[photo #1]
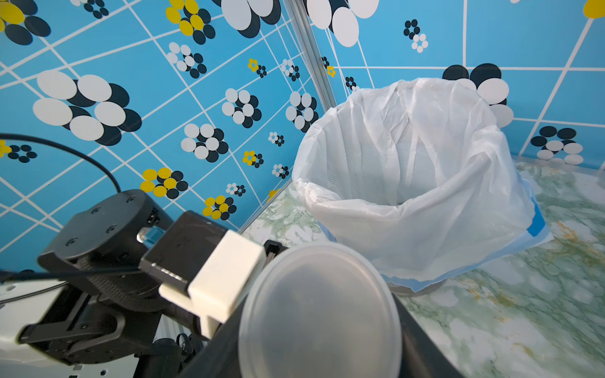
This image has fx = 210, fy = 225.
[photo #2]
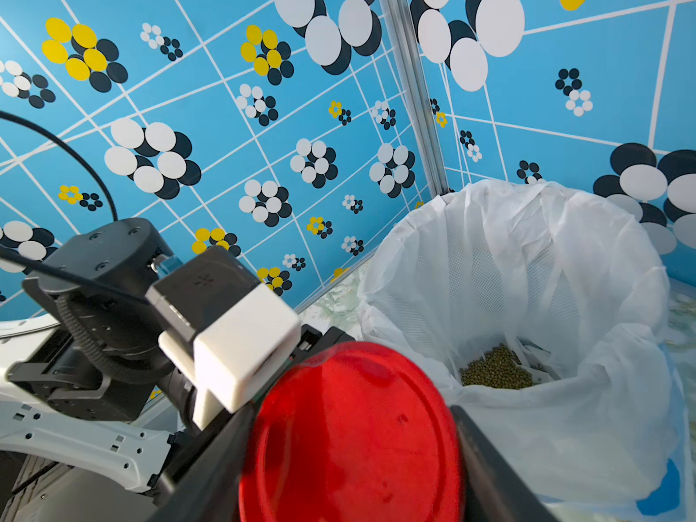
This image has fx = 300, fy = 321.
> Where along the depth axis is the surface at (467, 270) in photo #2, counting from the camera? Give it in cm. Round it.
40
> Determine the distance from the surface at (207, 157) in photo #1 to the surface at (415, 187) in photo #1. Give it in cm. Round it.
54
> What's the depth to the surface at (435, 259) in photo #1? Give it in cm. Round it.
22
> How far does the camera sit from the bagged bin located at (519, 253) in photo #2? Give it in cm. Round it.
36
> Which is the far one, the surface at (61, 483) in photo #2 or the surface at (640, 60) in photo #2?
surface at (61, 483) in photo #2
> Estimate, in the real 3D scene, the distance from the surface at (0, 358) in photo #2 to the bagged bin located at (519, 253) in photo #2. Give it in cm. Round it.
49
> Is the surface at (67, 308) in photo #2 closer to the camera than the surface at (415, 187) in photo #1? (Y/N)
Y
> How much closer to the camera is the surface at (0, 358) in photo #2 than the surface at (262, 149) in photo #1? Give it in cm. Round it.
48
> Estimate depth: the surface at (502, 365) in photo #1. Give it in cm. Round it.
29
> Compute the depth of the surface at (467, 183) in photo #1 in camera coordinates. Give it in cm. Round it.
19
